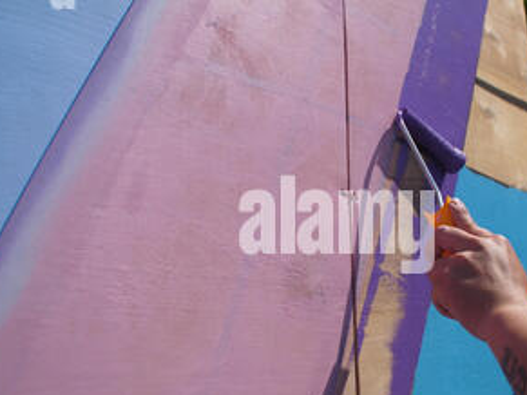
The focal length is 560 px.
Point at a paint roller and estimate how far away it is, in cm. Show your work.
Position in the image: (435, 153)
Endpoints: (406, 109), (451, 223)
Apparent size = sqrt((451 - 406)^2 + (223 - 109)^2) = 123 px
Actual size ≈ 16.0 cm
Distance = focal length * actual size / apparent size = 560 * 16.0 / 123 = 72.8 cm
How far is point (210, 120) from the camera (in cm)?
59.0
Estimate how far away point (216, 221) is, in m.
0.577
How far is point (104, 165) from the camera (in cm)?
53.2
